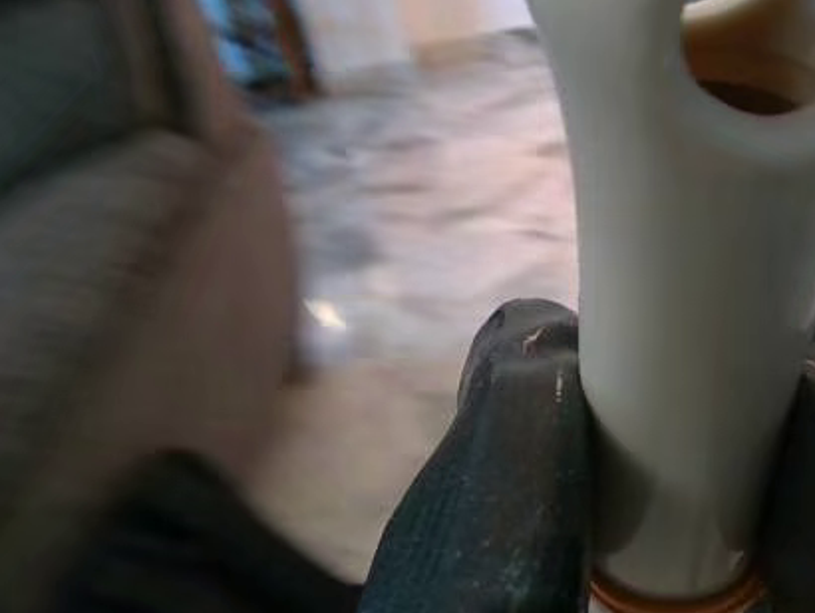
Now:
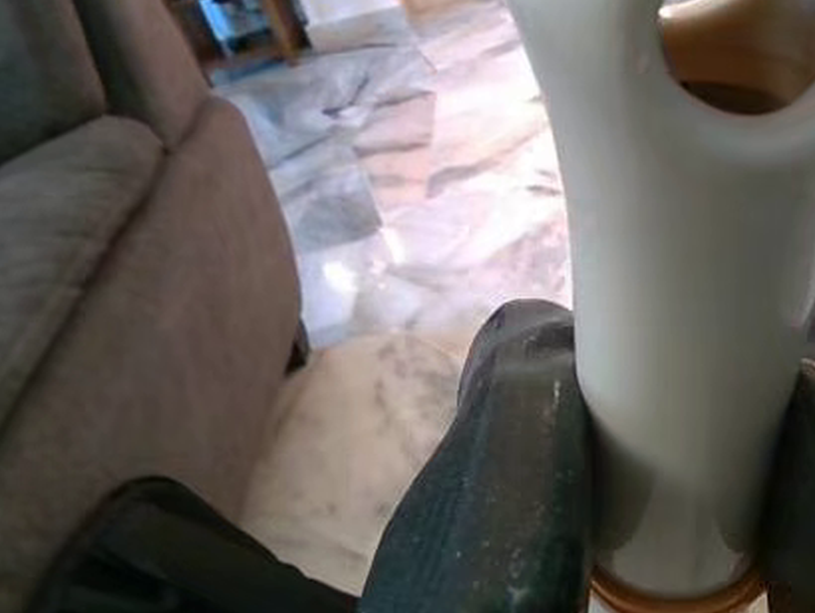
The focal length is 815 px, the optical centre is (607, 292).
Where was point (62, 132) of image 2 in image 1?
[121, 141]
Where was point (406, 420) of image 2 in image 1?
[402, 434]
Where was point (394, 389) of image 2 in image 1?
[390, 405]
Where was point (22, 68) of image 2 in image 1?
[94, 82]
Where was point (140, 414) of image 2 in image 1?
[171, 397]
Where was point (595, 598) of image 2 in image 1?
on the gripper
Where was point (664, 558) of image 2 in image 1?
on the gripper
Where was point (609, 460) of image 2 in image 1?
on the gripper
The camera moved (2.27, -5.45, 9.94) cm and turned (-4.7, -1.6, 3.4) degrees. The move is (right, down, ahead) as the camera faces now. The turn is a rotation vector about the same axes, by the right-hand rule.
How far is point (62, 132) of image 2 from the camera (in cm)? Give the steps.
In image 1: (121, 141)
Lens distortion: small
Without the rotation = (121, 141) rotated by (4.7, 1.6, -3.4) degrees = (133, 102)
Shift in x = 133 − 62 = 71 px
Pixels from centre = 133 − 607 = -474 px
Depth = (focal length × move right − pixels from centre × move ahead) ÷ shift = (815 × 2.27 − (-474) × 9.94) ÷ 71 = (1850.05 − (-4711.56)) ÷ 71 = 6561.61 ÷ 71 = 92.4 cm
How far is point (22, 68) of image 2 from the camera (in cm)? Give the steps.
In image 1: (94, 82)
Lens distortion: small
Without the rotation = (94, 82) rotated by (4.7, 1.6, -3.4) degrees = (100, 44)
Shift in x = 100 − 22 = 78 px
Pixels from centre = 100 − 607 = -507 px
Depth = (focal length × move right − pixels from centre × move ahead) ÷ shift = (815 × 2.27 − (-507) × 9.94) ÷ 78 = (1850.05 − (-5039.58)) ÷ 78 = 6889.63 ÷ 78 = 88.3 cm
